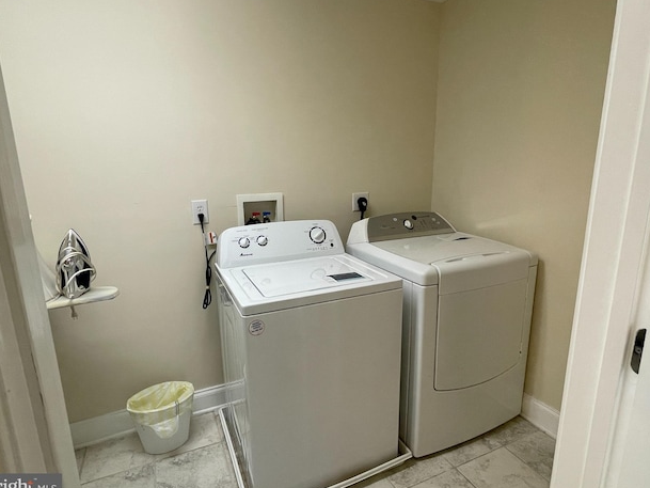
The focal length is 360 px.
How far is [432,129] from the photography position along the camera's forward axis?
2.31 meters

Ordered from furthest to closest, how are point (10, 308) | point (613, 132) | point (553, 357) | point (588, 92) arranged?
point (553, 357) > point (588, 92) > point (613, 132) > point (10, 308)

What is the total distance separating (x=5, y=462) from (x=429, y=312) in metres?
1.33

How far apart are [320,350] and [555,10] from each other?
5.79 feet

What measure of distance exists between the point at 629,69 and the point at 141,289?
6.20 feet

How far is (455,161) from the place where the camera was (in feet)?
7.18

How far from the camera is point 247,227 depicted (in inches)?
69.0

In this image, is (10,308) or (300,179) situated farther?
(300,179)

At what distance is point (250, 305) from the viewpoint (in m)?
1.22

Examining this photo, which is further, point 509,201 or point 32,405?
point 509,201

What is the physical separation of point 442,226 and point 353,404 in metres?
1.19

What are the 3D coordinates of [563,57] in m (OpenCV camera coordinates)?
(1.03, -0.81, 1.58)

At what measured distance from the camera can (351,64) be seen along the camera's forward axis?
1998 millimetres

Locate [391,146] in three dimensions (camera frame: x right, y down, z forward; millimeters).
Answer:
(403, -593, 2200)

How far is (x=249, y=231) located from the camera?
1752 mm

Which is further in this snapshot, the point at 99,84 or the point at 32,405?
the point at 99,84

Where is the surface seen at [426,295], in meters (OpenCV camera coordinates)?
(0.41, 0.21, 1.46)

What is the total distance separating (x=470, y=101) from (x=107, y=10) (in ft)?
5.99

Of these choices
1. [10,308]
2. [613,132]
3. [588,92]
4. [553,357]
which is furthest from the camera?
[553,357]

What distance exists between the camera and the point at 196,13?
5.37ft

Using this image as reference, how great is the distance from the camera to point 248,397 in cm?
129

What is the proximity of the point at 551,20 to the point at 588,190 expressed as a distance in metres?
0.77

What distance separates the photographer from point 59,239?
1.58m
